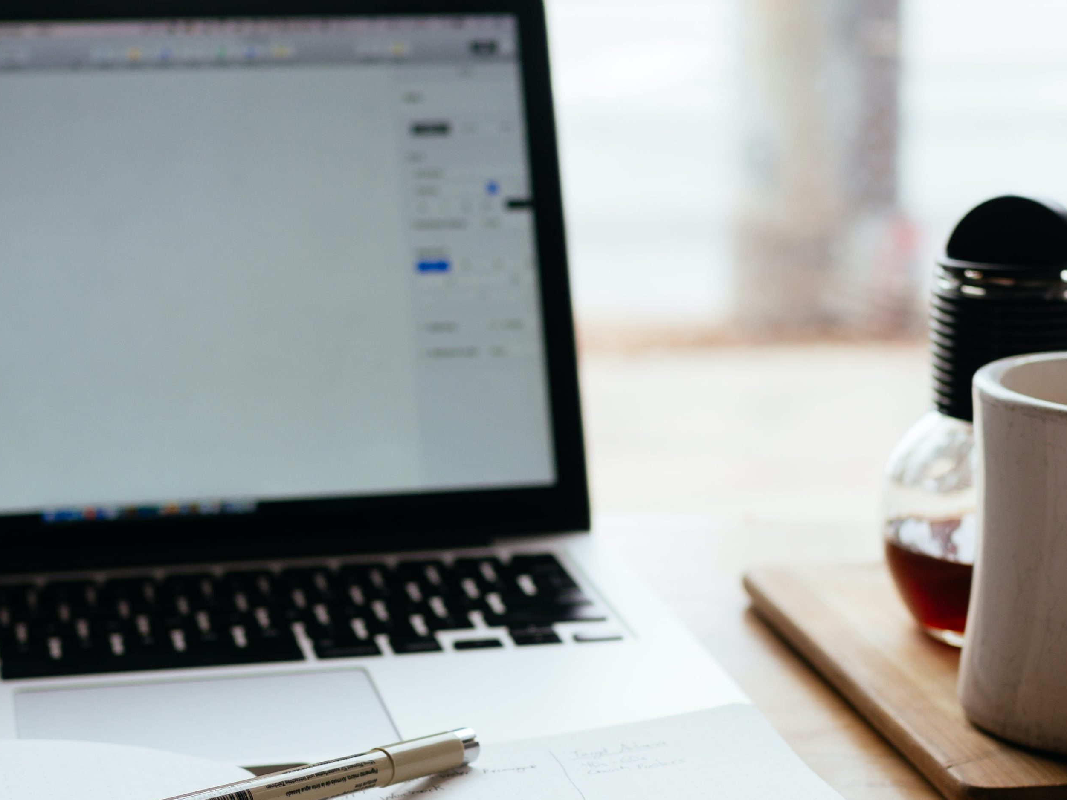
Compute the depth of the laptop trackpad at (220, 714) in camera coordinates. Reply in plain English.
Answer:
The laptop trackpad at (220, 714) appears at a camera distance of 66.7 centimeters.
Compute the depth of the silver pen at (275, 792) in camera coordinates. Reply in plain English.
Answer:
The silver pen at (275, 792) appears at a camera distance of 56.5 centimeters.
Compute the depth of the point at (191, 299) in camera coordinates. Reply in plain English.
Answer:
The point at (191, 299) appears at a camera distance of 78.7 centimeters.
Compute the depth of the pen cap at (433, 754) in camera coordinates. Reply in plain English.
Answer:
The pen cap at (433, 754) appears at a camera distance of 59.6 centimeters.
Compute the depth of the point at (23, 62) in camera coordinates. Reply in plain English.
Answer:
The point at (23, 62) appears at a camera distance of 78.0 centimeters.
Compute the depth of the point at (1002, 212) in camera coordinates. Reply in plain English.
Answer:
The point at (1002, 212) appears at a camera distance of 68.8 centimeters.
